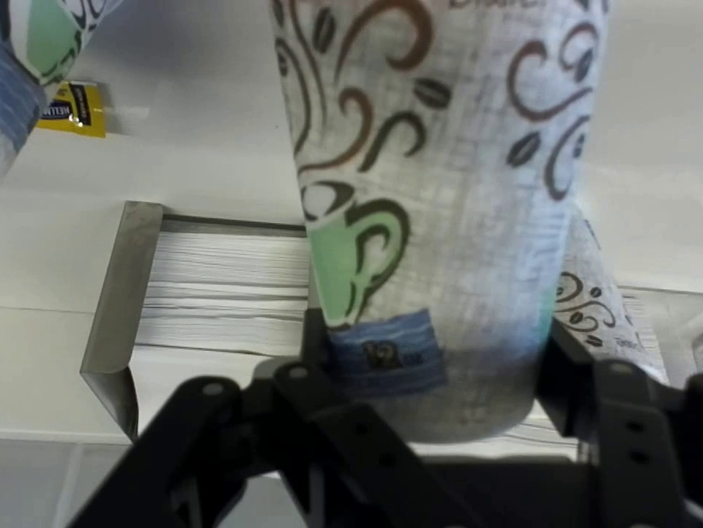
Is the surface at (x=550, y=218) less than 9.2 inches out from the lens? Yep.
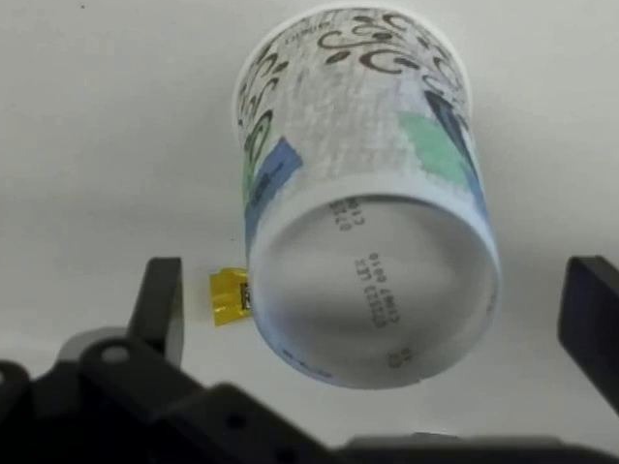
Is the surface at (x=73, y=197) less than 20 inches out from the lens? Yep.
